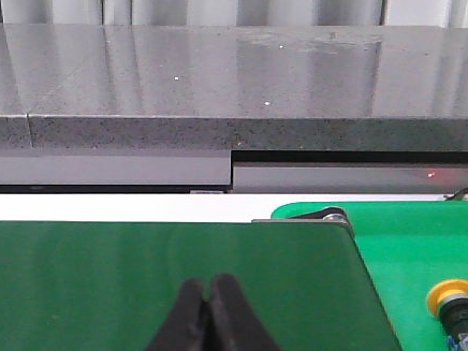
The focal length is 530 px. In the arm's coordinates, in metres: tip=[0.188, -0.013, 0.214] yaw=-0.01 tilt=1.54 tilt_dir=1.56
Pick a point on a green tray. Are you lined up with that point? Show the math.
Green tray: at (417, 245)
Going straight down, the gripper lands: below the image
Offset right in the image ~ 0.191 m
Offset up in the image ~ 0.351 m
Image right, in the arm's axes = (cos(yaw), sin(yaw)) = (cos(-0.01), sin(-0.01)) = (1.000, -0.010)
Image up, in the arm's axes = (-sin(yaw), cos(yaw)) = (0.010, 1.000)
Move = offset right * image right + offset up * image up = 0.191 * (1.000, -0.010) + 0.351 * (0.010, 1.000) = (0.195, 0.349) m
Goal = tip + move = (0.188, -0.013) + (0.195, 0.349) = (0.383, 0.336) m
Distance to move = sqrt(0.195**2 + 0.349**2) = 0.400 m
Lined up (within 0.02 m)? 0.400 >= 0.02, so no
